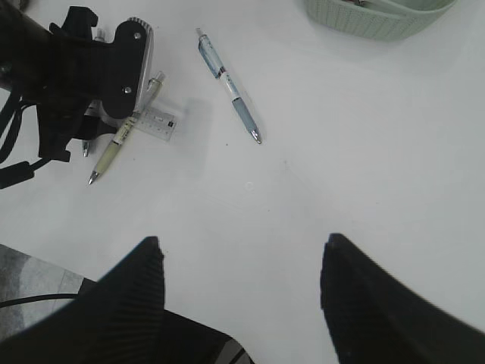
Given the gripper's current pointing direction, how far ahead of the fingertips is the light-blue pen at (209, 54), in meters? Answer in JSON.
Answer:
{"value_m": 0.337}
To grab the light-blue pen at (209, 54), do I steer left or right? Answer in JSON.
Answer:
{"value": "left"}
